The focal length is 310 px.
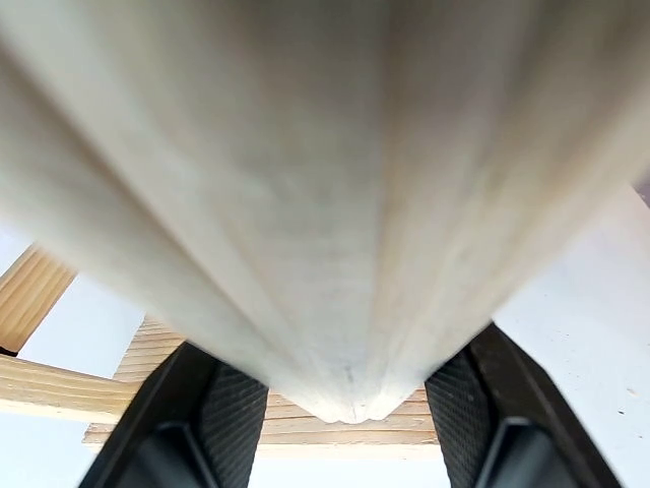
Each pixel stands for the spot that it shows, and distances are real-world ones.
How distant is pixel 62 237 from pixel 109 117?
0.02 m

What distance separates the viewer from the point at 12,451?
22.1 cm

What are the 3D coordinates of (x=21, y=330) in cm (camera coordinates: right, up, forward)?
(-16.0, -3.4, 15.5)

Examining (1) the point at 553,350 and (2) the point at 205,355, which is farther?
(1) the point at 553,350

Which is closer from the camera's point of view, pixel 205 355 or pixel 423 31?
pixel 423 31

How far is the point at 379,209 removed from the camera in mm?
44

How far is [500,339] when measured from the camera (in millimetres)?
63

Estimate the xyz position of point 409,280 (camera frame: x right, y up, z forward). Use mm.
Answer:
(12, -3, 51)

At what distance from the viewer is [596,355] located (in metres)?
0.20

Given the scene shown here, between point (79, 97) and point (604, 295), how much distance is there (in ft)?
0.97

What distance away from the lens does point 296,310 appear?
5.4 centimetres

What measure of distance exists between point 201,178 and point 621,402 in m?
0.25

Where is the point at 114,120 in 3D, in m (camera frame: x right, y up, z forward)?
(-0.027, 0.018, 0.038)

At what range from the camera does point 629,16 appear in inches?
1.37

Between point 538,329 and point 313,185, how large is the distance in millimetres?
234

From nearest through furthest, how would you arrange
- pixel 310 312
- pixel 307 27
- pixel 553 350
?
pixel 307 27 < pixel 310 312 < pixel 553 350

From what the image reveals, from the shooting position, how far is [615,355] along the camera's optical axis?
0.20 metres

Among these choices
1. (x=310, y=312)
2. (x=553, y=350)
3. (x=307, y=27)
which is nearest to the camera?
(x=307, y=27)

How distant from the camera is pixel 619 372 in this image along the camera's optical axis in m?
0.19

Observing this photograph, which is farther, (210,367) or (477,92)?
(210,367)

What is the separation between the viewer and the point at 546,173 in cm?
4.4

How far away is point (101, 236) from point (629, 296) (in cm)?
30.3

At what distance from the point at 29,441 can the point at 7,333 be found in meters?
0.14
